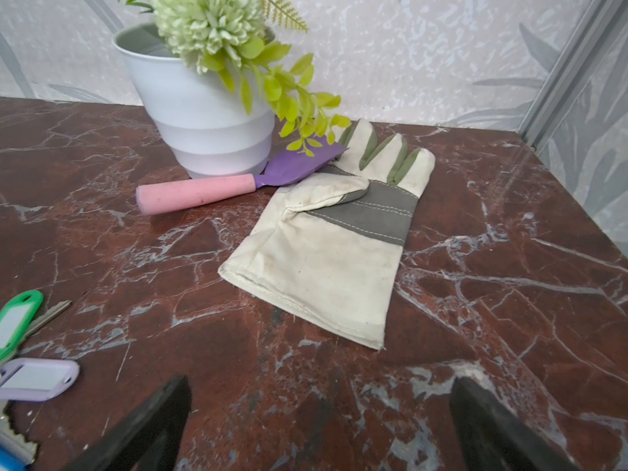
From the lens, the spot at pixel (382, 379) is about 16.3 cm away.
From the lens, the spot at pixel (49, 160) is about 30.3 cm away.
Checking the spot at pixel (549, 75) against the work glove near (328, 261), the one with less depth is the work glove near (328, 261).
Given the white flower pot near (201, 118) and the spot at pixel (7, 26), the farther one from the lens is the spot at pixel (7, 26).
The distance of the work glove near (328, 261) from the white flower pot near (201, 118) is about 14.8 cm.
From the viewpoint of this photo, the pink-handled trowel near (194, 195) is 24.4 cm away.
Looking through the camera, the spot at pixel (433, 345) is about 17.8 cm away.
